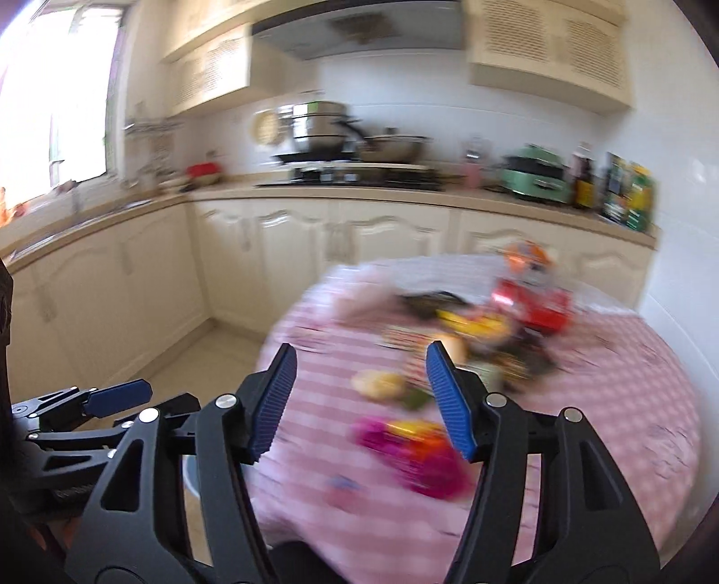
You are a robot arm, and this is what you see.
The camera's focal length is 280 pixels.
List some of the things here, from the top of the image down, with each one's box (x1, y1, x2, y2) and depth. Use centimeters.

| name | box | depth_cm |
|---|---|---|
| stainless steel steamer pot | [291, 101, 347, 152] | 107.9 |
| green rice cooker | [501, 145, 571, 204] | 78.0 |
| black gas stove | [257, 162, 443, 191] | 100.8 |
| clear plastic bag | [313, 264, 398, 324] | 32.3 |
| red plastic package | [492, 279, 572, 334] | 26.5 |
| yellow bread bun | [351, 370, 405, 402] | 22.2 |
| magenta plastic package | [353, 417, 469, 500] | 13.5 |

